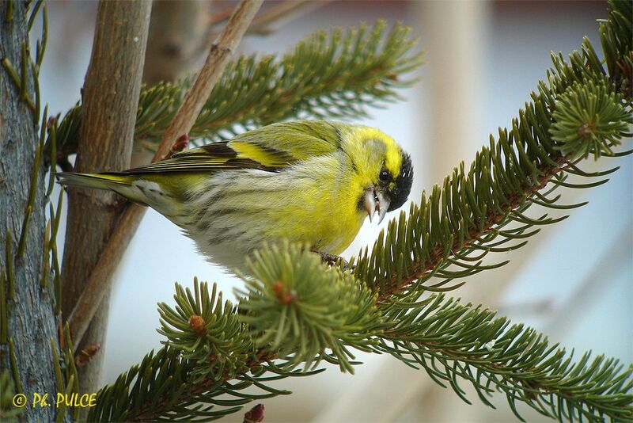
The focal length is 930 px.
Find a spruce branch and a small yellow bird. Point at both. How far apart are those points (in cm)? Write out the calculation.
Spruce branch: at (282, 87), depth ≈ 30.3 cm
Small yellow bird: at (271, 187), depth ≈ 31.0 cm
Gap in the image plane ≈ 3.3 cm
Depth gap = 31.0 - 30.3 = 0.7 cm
Straight-line distance = sqrt(gap in the image plane^2 + depth gap^2) = sqrt(3.3^2 + 0.7^2) = 3.4 cm
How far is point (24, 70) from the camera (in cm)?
23.6
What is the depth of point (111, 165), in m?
0.267
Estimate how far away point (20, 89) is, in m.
0.237
